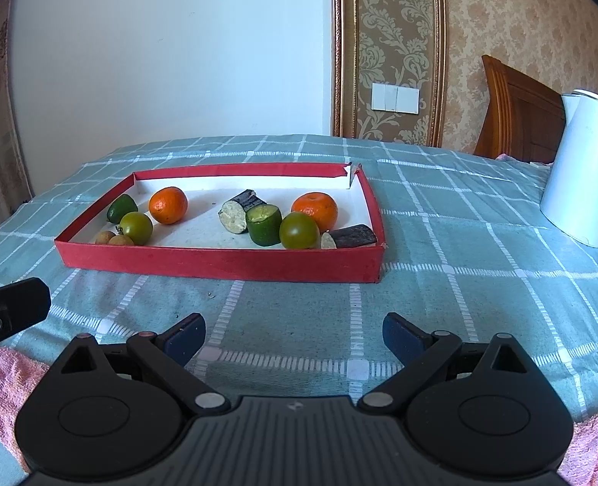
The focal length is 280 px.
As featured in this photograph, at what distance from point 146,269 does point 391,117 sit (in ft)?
2.809

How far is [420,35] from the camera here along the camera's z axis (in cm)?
68.0

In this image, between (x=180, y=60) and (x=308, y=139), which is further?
(x=180, y=60)

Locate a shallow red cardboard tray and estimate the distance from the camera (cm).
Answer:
[221,263], 20.5 cm

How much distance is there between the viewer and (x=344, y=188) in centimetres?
35.9

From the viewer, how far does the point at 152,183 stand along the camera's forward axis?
1.182 ft

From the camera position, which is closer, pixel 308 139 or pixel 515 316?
pixel 515 316

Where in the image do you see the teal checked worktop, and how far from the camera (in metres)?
(450, 299), 0.199 metres

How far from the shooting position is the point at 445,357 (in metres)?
0.071

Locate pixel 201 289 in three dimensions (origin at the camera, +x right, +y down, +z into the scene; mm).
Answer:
(-75, 36, 211)

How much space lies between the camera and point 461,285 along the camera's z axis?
0.698ft

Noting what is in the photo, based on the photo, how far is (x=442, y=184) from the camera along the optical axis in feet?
1.326

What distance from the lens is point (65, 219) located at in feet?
1.037

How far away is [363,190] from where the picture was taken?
0.306 metres

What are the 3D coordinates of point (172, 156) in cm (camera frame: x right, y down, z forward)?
(-26.1, -18.0, 52.9)

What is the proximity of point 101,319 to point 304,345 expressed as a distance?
0.504ft

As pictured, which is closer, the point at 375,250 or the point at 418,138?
the point at 375,250

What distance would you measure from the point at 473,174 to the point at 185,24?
890mm

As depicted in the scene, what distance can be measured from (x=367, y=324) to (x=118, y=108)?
986mm
